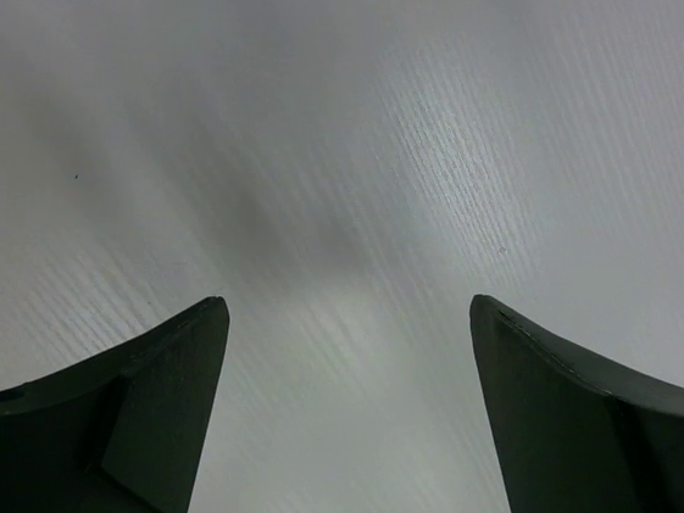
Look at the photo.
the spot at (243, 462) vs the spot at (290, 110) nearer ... The spot at (290, 110).
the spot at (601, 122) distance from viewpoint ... 0.200 meters.
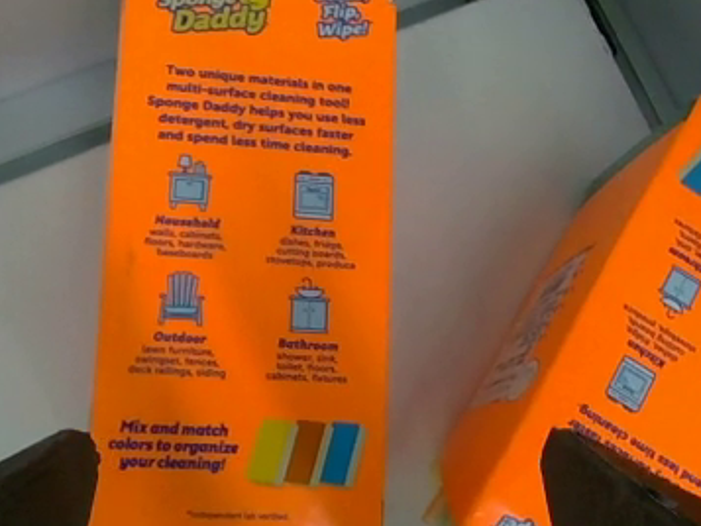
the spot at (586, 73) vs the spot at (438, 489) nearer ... The spot at (438, 489).
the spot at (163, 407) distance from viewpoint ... 0.177 meters.
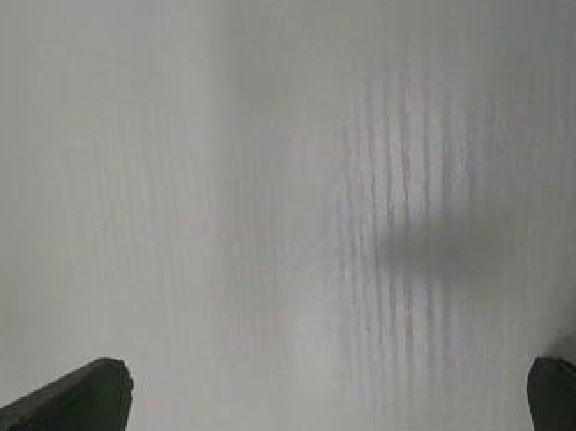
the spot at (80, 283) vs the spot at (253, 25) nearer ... The spot at (253, 25).
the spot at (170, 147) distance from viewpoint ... 0.205 meters.
